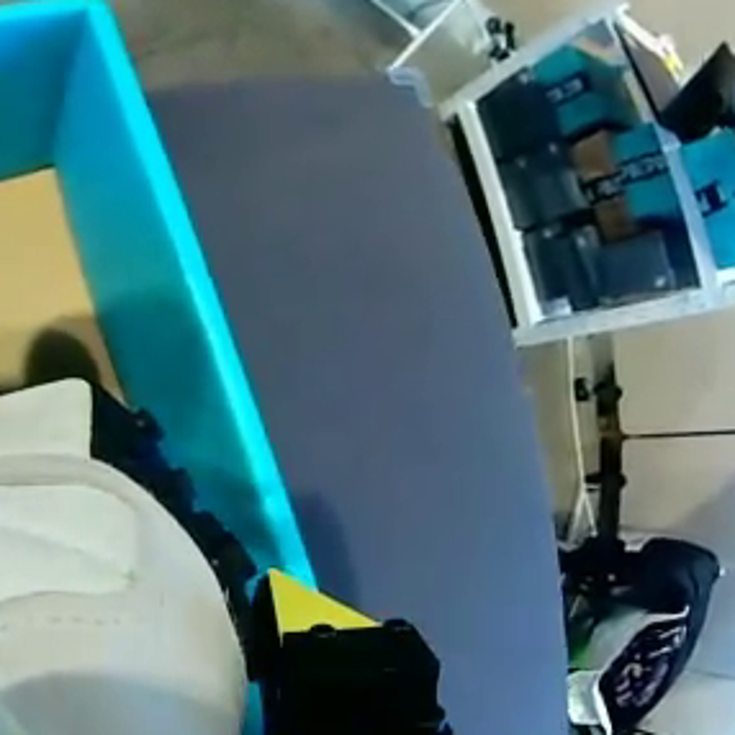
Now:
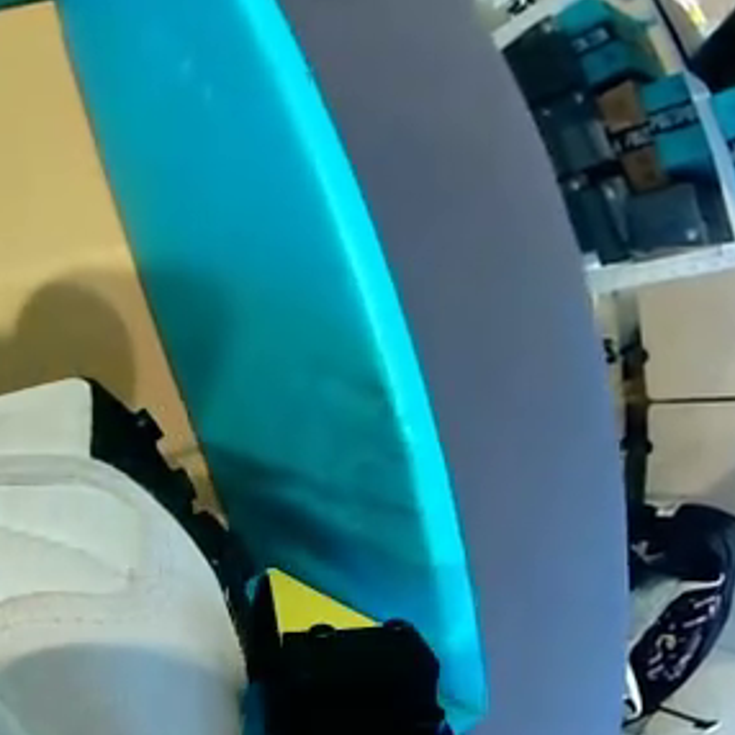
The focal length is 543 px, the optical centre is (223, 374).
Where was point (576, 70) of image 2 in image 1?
[551, 121]
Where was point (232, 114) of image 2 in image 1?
[196, 373]
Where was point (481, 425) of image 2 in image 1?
[412, 512]
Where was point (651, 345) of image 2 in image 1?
[624, 382]
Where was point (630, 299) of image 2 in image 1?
[605, 338]
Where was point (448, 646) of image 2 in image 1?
hidden
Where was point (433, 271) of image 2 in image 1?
[373, 389]
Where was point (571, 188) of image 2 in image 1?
[544, 237]
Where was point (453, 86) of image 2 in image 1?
[404, 211]
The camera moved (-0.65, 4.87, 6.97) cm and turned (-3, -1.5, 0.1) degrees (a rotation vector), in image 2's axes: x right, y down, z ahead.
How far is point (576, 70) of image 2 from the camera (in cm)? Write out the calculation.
In image 1: (551, 121)
Lens distortion: too large to triangulate
Estimated depth ≈ 102.2 cm
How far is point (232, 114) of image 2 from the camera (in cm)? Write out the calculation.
In image 1: (196, 373)
Lens distortion: too large to triangulate
Estimated depth ≈ 11.2 cm
